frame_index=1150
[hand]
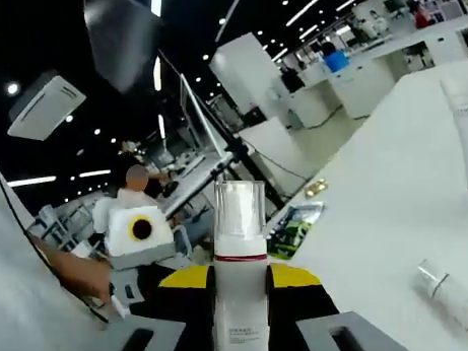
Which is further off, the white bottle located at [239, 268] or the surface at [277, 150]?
The surface at [277, 150].
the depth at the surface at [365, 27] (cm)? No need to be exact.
359 centimeters.
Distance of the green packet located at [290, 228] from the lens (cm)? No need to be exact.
44 centimeters.
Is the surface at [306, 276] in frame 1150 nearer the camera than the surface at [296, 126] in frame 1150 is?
Yes.
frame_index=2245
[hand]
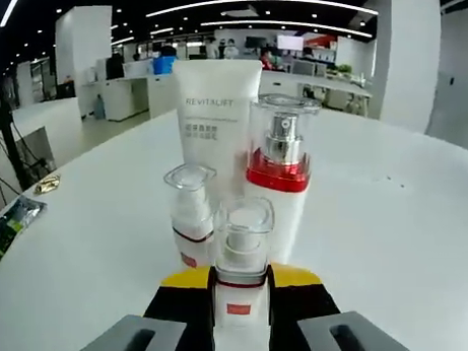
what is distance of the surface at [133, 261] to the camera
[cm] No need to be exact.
21 centimeters.
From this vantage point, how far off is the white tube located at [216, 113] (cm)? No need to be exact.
13 centimeters.
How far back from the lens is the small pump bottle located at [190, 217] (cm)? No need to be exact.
13 centimeters.
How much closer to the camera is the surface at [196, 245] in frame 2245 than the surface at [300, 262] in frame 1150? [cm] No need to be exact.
20 centimeters.
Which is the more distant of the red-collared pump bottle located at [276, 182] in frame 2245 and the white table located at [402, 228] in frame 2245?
The white table.
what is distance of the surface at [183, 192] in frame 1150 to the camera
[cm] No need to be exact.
60 centimeters.
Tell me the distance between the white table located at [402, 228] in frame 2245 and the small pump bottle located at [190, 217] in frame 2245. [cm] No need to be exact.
30 centimeters.
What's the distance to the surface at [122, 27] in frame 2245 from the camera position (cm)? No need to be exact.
421 centimeters.
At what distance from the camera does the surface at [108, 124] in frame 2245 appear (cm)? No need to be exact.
315 centimeters.
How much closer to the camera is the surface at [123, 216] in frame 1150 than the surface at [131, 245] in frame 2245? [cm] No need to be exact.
3 centimeters.
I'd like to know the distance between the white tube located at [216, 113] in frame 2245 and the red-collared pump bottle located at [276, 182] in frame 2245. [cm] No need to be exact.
5 centimeters.
